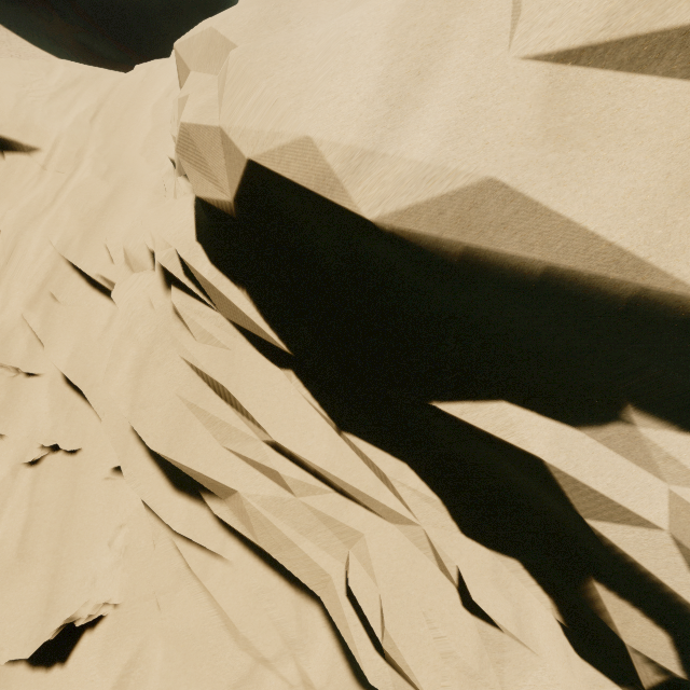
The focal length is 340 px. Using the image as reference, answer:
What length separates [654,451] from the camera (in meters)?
2.71

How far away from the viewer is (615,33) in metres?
2.02

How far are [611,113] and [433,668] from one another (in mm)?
5621

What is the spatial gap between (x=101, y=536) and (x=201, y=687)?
11.2 feet

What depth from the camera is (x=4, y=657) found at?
19.0ft

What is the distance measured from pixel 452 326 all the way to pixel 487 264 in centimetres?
70

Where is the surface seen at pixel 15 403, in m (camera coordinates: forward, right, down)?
(8.01, -7.64, 1.36)

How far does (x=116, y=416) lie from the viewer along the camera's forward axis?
675 cm

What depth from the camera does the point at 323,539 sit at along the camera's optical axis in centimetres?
491

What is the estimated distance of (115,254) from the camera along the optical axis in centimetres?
779

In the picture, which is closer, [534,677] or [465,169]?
[465,169]

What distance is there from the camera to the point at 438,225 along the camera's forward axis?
7.72 feet

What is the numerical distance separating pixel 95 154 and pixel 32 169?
81.1 inches

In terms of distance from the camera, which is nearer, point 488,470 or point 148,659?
point 488,470

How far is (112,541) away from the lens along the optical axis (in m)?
7.12

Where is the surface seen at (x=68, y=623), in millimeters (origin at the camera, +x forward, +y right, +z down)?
(6434, -5157, 5197)

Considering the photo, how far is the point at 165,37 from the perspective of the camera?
3166 cm

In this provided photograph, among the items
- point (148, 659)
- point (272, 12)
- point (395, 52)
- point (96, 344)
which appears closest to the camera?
point (395, 52)

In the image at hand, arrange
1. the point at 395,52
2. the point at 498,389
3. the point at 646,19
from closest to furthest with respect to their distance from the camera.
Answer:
the point at 646,19 → the point at 395,52 → the point at 498,389

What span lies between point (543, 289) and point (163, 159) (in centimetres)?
1294

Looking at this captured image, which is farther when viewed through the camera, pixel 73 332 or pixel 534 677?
pixel 73 332

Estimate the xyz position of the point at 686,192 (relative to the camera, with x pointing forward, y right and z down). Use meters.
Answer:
(1.97, 1.95, -0.87)

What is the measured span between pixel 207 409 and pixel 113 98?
46.9 ft
